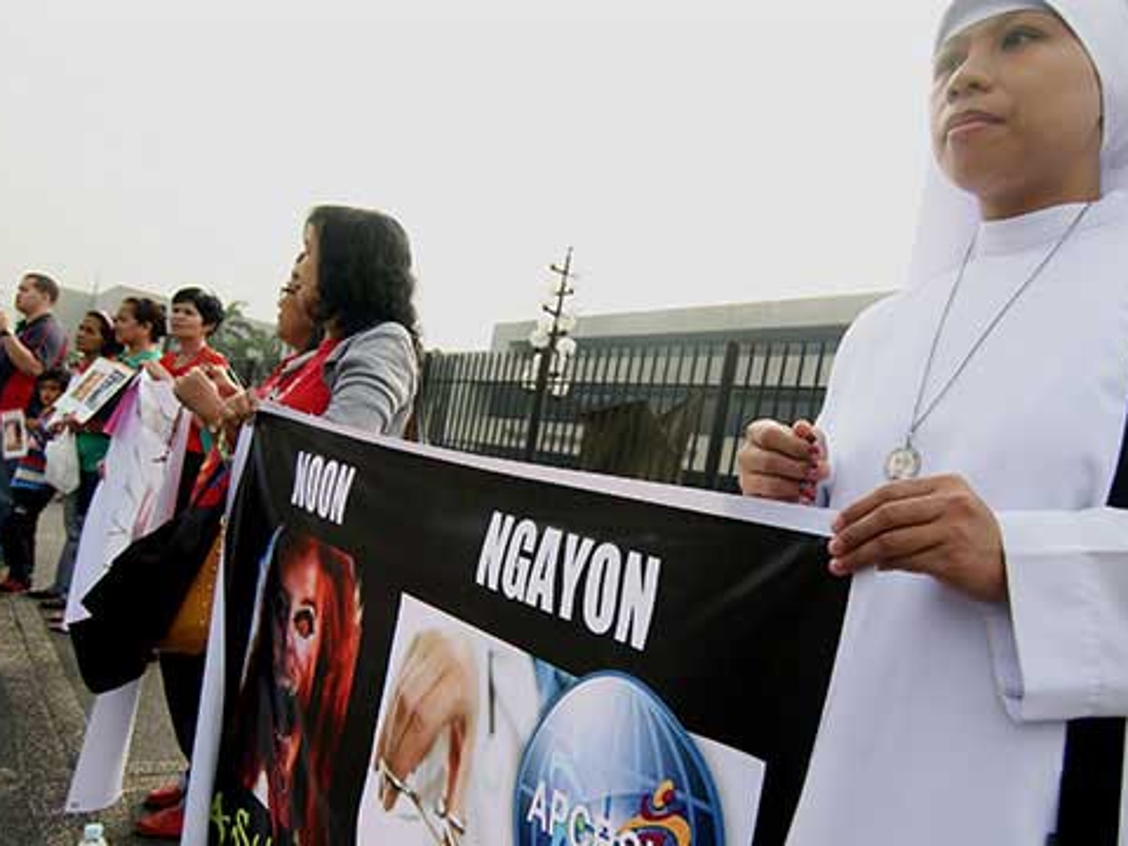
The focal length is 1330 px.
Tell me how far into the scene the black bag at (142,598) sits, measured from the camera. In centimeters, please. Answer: Approximately 267.9cm.
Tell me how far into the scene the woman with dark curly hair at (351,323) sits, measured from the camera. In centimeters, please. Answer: Approximately 281.5cm.
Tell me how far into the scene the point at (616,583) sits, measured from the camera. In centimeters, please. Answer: Approximately 168.6cm.
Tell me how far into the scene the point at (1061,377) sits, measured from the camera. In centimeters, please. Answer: Approximately 151.7cm.
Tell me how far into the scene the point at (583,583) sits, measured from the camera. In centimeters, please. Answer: Approximately 173.3cm.
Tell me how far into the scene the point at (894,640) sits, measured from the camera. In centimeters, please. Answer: Approximately 145.3cm.
